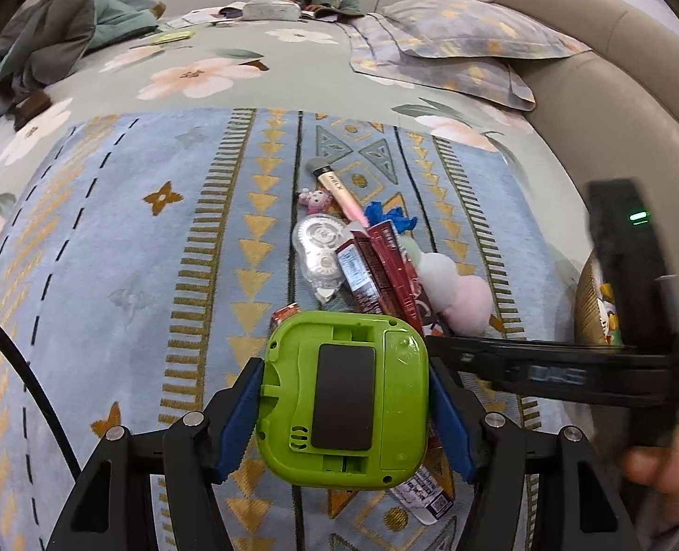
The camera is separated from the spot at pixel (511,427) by 62 millimeters.
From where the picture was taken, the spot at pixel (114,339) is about 154 millimeters away.
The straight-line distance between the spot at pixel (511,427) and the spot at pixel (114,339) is 229 millimeters.
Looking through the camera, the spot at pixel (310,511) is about 131 millimeters away.
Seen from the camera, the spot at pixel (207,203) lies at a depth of 227 millimeters.
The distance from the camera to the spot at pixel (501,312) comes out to 239 millimeters.
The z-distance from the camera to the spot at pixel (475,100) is 538 millimeters.
